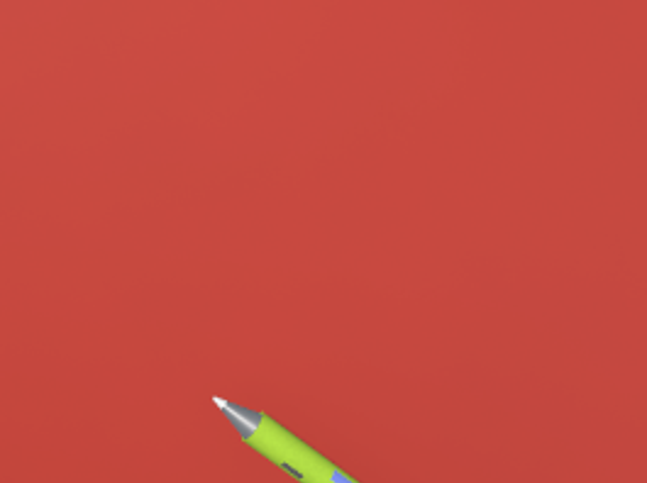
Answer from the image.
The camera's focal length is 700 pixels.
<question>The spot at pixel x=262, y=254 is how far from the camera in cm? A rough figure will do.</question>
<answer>Maybe 15 cm.</answer>
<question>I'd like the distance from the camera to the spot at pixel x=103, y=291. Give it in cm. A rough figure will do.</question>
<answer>The depth is 14 cm.</answer>
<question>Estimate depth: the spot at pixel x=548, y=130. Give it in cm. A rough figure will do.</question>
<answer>It's 15 cm away.</answer>
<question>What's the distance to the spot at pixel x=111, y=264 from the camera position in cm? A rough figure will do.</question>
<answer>14 cm.</answer>
